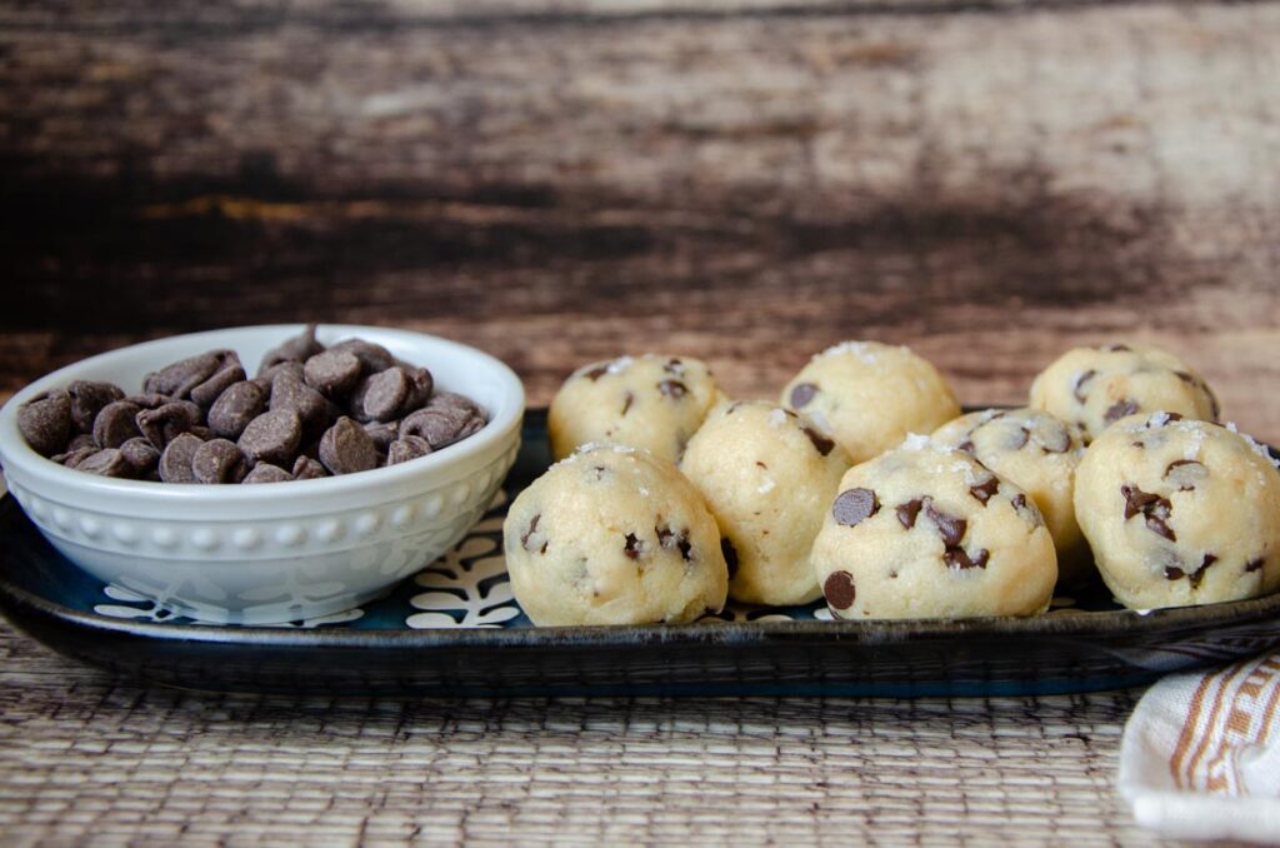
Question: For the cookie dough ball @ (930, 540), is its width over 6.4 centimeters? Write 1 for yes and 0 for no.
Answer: 0

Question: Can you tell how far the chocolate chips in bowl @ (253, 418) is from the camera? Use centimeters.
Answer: 39.4 centimeters.

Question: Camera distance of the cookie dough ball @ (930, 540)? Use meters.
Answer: 0.362 meters.

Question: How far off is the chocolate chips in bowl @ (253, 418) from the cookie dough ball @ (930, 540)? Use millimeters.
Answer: 129 millimeters.

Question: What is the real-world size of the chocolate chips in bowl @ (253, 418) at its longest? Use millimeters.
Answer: 86 millimeters.

